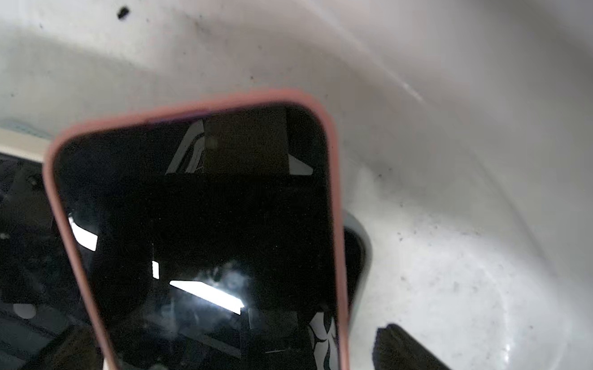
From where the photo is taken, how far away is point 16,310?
0.093 meters

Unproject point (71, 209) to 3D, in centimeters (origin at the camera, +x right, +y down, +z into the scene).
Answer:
(-6.6, 0.7, 7.9)

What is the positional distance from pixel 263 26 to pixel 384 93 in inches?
1.81

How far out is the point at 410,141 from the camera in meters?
0.114

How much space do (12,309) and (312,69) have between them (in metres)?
0.131

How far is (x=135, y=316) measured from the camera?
0.299 ft

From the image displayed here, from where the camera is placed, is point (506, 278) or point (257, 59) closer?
point (257, 59)

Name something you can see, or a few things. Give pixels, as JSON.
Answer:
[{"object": "pink-cased phone", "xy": [197, 250]}]

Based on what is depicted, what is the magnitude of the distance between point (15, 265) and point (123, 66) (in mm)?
74

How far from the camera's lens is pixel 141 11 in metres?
0.092

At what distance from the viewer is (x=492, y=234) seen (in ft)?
0.432

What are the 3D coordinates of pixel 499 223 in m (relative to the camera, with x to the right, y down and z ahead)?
(0.074, 0.013, 0.130)

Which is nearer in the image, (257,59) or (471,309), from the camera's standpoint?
(257,59)

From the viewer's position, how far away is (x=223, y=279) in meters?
0.093

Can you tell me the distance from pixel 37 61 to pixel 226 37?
0.071 m

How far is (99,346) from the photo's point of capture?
0.091 metres

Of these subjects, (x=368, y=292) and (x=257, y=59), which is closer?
(x=257, y=59)

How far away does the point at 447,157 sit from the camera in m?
0.118
